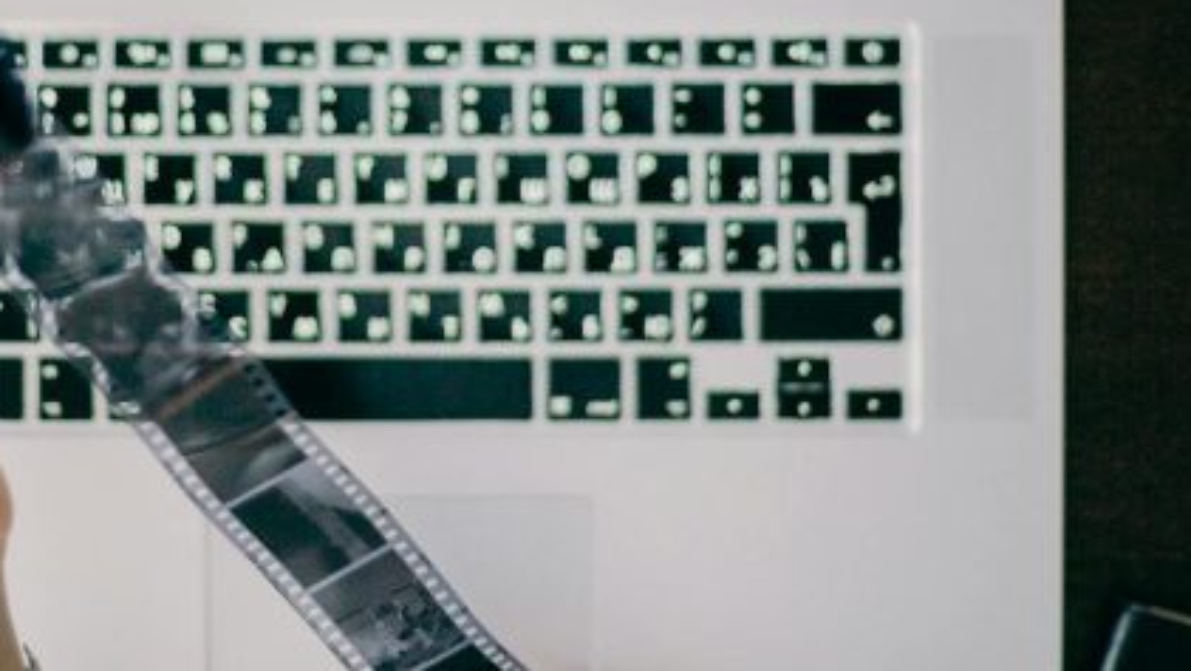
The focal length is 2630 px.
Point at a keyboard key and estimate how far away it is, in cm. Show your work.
Pixel: (405, 386)
Edges: (275, 380), (530, 389)
Size in the image = sqrt((530 - 275)^2 + (389 - 380)^2) = 255 px
Physical size ≈ 6.8 cm
Depth = focal length * physical size / size in the image = 2630 * 6.8 / 255 = 70.1 cm
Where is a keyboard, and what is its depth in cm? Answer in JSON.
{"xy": [493, 227], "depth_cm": 70.0}
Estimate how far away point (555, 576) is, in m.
0.705
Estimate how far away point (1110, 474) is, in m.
0.716
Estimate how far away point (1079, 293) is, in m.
0.719
